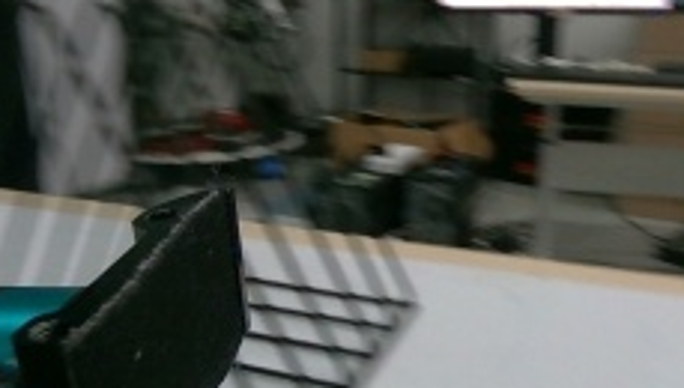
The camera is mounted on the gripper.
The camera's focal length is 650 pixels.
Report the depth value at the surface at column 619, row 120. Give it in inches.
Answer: 93.4
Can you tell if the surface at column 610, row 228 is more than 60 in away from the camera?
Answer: Yes
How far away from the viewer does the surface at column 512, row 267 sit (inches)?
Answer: 19.7
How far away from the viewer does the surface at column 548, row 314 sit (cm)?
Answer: 38.8
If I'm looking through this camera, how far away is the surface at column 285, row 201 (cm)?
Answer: 272.7
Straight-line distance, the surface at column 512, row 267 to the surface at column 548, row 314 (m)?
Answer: 0.113
